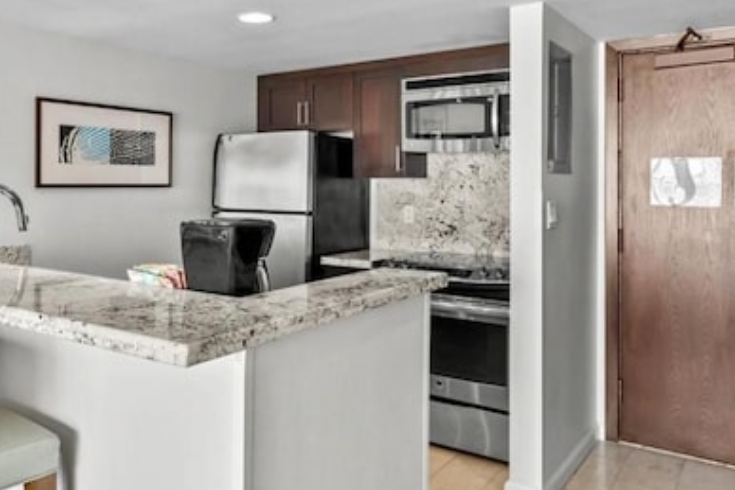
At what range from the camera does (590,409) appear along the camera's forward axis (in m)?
3.67

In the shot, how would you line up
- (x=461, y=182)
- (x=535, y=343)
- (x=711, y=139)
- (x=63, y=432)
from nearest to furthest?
(x=63, y=432)
(x=535, y=343)
(x=711, y=139)
(x=461, y=182)

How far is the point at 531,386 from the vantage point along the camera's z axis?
2.94 meters

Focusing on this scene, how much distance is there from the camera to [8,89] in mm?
2980

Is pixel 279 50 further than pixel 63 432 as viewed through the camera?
Yes

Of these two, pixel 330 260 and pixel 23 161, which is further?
pixel 330 260

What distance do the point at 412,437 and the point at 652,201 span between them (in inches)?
90.2

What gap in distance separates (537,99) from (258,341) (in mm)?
1997

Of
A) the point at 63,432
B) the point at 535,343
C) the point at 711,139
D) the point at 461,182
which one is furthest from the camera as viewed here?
the point at 461,182

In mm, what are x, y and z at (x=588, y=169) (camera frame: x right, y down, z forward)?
(1085, -383, 3520)

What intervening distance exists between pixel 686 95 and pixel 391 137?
152 centimetres

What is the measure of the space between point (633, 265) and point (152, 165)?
263 cm

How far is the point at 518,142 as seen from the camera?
2872mm

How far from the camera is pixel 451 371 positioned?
3.47m

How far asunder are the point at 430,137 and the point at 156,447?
2.60m

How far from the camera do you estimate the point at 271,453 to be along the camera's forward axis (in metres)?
1.33

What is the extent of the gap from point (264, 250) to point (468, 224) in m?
2.54

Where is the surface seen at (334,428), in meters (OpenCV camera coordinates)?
(-0.08, 0.40, 1.53)

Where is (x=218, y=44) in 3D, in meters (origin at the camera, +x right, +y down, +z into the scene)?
(-0.79, -1.07, 3.52)

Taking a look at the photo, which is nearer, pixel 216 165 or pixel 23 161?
pixel 23 161

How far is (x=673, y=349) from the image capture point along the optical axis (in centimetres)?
360

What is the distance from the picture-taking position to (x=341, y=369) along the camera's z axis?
1.54 m

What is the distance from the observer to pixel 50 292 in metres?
1.47
